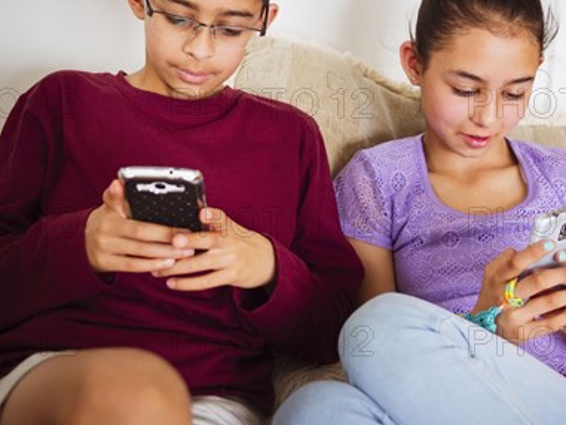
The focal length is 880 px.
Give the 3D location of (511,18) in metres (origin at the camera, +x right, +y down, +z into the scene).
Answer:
(0.32, -0.27, 1.22)

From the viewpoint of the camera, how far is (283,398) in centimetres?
118

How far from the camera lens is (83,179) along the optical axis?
1133mm

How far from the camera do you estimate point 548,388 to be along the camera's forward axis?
1035 millimetres

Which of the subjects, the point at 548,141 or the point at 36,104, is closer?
the point at 36,104

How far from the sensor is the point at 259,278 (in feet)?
3.46

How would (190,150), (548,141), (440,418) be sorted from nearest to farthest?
(440,418)
(190,150)
(548,141)

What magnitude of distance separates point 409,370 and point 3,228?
1.72 feet

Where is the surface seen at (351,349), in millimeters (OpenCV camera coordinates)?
(79, 158, 1020)

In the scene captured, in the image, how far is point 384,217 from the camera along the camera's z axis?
1293 millimetres

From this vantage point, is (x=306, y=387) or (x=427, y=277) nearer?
(x=306, y=387)

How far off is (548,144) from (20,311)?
895 mm

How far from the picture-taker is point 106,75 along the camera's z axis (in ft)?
3.97

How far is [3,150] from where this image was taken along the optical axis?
3.75 feet

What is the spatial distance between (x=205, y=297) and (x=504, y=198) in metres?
0.48

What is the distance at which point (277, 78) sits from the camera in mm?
1379

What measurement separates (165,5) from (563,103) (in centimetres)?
106

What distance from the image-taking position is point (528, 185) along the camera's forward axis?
51.3 inches

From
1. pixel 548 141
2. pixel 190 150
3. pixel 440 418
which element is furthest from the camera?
pixel 548 141

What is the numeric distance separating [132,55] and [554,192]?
0.75m

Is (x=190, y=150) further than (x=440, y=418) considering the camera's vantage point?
Yes

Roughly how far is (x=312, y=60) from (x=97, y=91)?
0.39 meters

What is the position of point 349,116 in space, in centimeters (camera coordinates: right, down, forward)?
(11, -16, 142)
